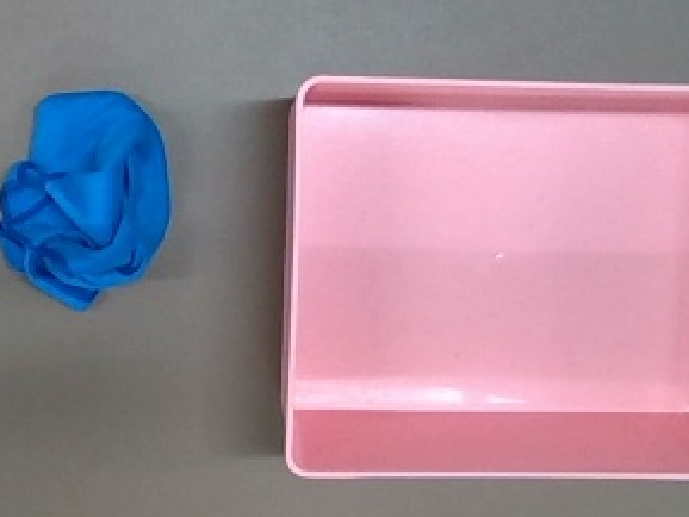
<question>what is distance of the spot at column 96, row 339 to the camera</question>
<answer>63.9 centimetres</answer>
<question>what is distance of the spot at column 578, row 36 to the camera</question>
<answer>66.3 centimetres</answer>
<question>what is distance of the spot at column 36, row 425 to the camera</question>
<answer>64.1 centimetres</answer>
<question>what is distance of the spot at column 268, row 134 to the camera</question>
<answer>63.7 centimetres</answer>
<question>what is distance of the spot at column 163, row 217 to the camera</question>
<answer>60.9 centimetres</answer>
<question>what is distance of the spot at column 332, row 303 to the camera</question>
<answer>66.3 centimetres</answer>
